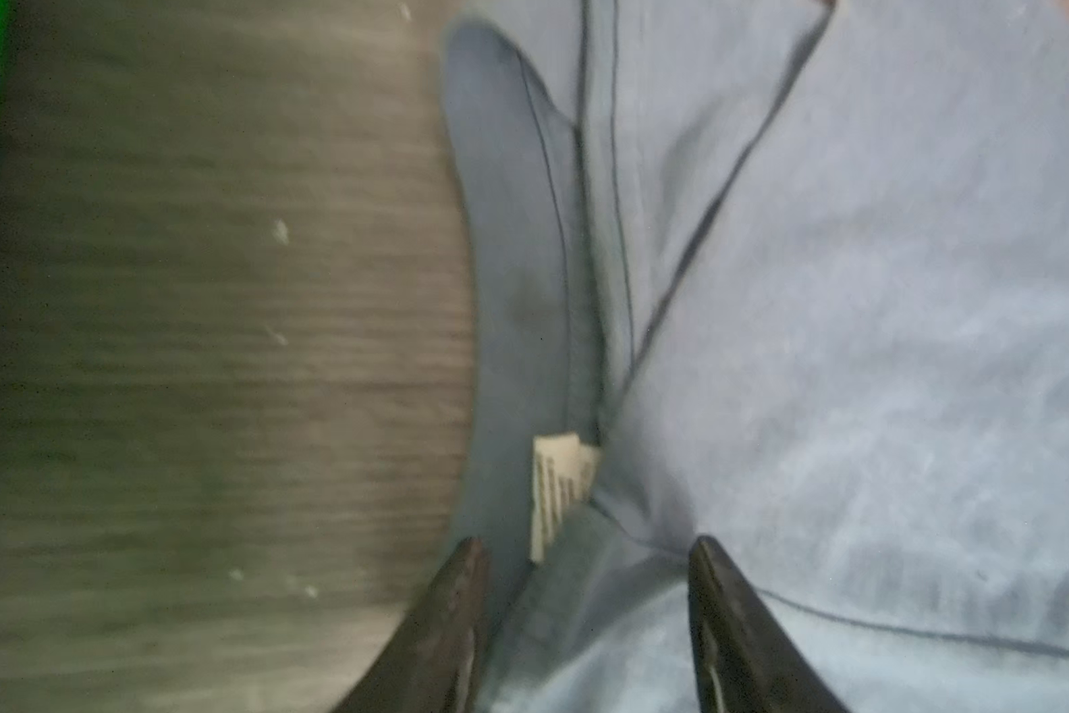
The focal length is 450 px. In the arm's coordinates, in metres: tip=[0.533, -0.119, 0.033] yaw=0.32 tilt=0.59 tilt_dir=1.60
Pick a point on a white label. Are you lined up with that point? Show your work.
White label: pixel (565, 462)
Going straight down, the gripper lands at: (570, 557)
Offset right in the picture ≈ 0.000 m
Offset up in the picture ≈ 0.019 m
Picture right, in the arm's axes = (cos(yaw), sin(yaw)) = (cos(0.32), sin(0.32)) = (0.949, 0.315)
Picture up, in the arm's axes = (-sin(yaw), cos(yaw)) = (-0.315, 0.949)
Move = offset right * picture right + offset up * picture up = 0.000 * (0.949, 0.315) + 0.019 * (-0.315, 0.949) = (-0.006, 0.018) m
Target = tip + move = (0.533, -0.119) + (-0.006, 0.018) = (0.527, -0.101) m
Length of the move = sqrt((-0.006)^2 + 0.018^2) = 0.019 m
Lined up (within 0.02 m)? 0.019 < 0.02, so yes
